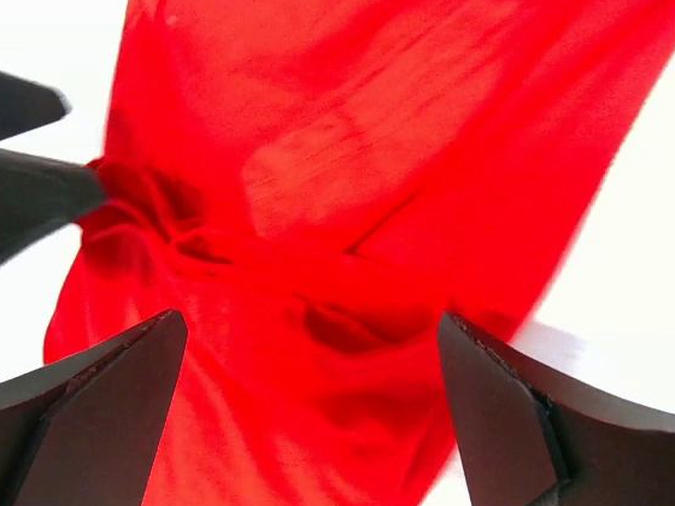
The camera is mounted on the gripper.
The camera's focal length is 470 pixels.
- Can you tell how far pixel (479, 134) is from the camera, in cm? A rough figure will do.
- I'd say 17 cm.
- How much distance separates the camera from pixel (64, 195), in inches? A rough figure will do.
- I'd estimate 6 in.
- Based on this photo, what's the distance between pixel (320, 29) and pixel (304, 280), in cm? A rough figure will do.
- That's roughly 10 cm.
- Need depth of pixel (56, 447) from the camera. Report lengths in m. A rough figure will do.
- 0.08 m.
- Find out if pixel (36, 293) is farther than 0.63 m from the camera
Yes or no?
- no
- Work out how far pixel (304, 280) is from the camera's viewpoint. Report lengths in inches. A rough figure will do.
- I'd estimate 8 in.
